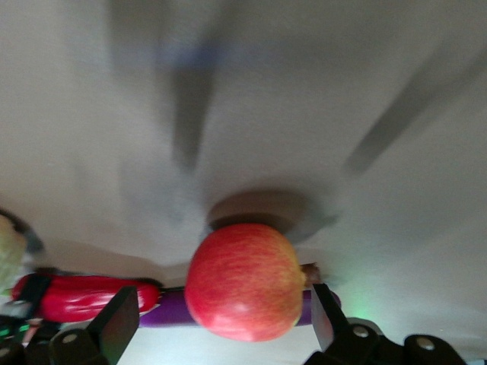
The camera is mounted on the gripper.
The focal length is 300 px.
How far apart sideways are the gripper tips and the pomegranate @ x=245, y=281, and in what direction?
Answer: 11 mm to the right, more or less.
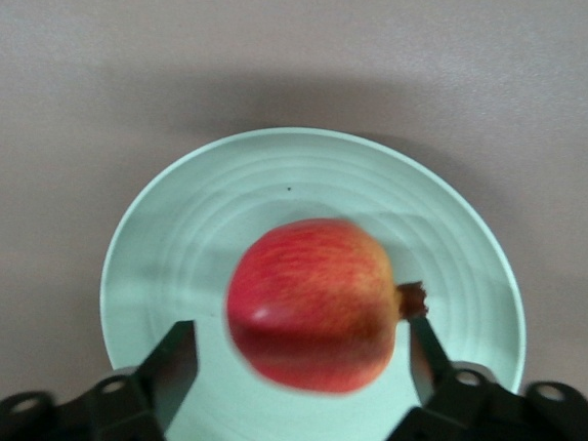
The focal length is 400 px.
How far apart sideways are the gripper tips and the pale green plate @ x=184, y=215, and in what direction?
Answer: 68 mm to the left, more or less.
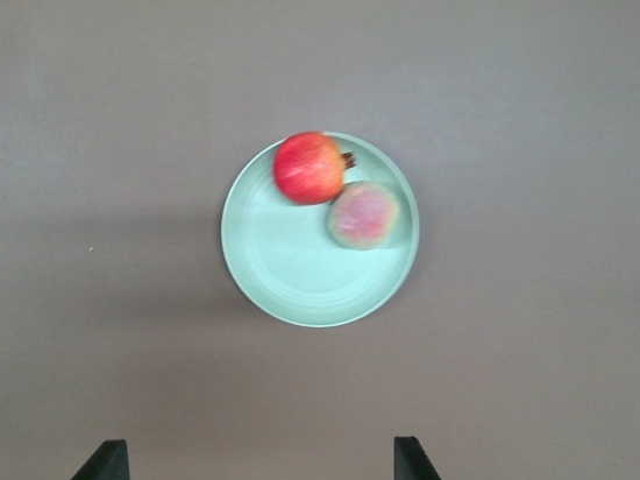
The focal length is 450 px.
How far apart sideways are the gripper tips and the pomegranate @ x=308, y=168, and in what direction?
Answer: 31 mm to the right, more or less.
